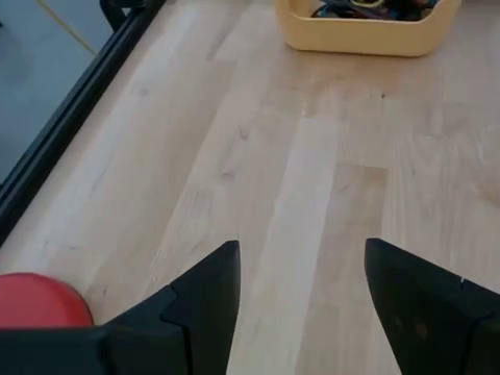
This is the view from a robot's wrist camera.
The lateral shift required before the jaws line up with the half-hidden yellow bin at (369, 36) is 9.6 cm to the right.
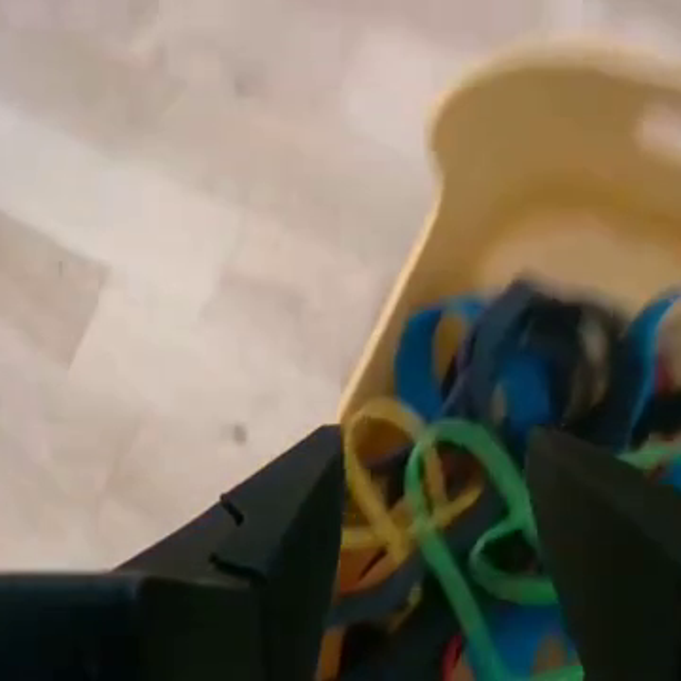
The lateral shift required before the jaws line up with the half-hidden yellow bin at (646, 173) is 6.5 cm to the right.
